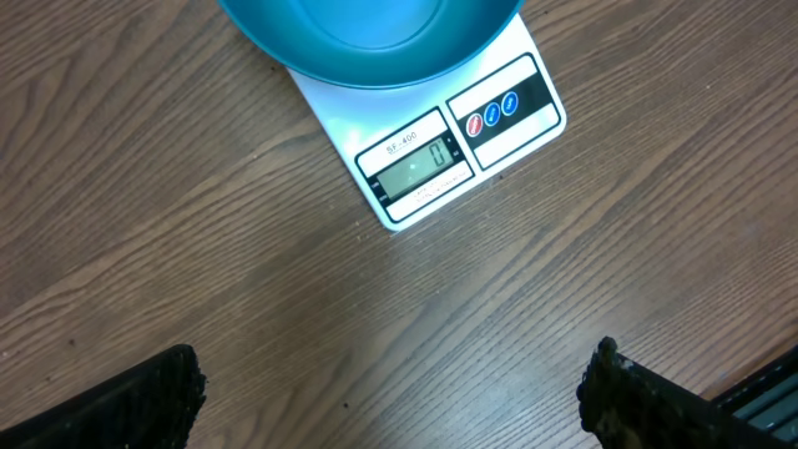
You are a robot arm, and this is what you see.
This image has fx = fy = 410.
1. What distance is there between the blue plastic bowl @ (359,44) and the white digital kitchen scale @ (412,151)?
7.6 cm
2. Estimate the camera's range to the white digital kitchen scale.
27.8 cm
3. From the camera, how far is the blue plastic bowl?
25.6 cm
